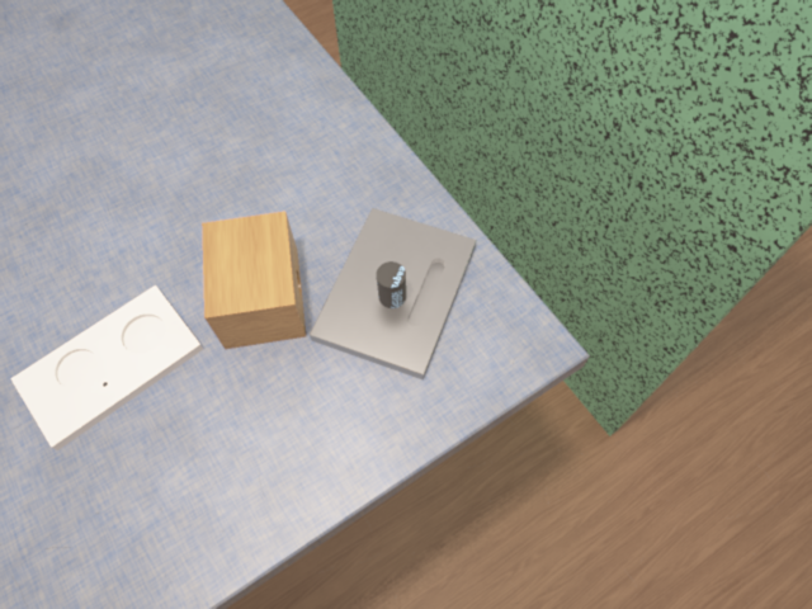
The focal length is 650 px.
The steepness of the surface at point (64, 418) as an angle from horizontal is 0 deg.
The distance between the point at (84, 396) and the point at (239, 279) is 6.7 inches.
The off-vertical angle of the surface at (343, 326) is 90 deg.
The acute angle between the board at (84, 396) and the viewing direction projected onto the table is 52 deg.
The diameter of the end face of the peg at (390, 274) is 1.0 inches.
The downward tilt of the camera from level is 63 deg.
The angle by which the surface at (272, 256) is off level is 0 deg.
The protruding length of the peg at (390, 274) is 1.6 inches.
